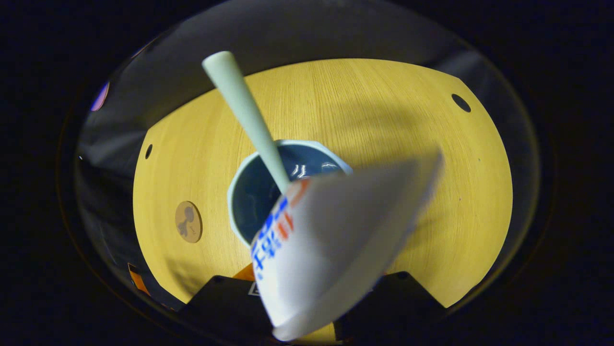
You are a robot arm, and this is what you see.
Give the depth of the spot at column 379, row 111 relative to the camera. It's 7.3 inches away.
Quick one: depth of the spot at column 304, row 129? 7.8 inches or so.
How far back from the lens is the spot at column 400, row 106? It's about 7.2 inches away.
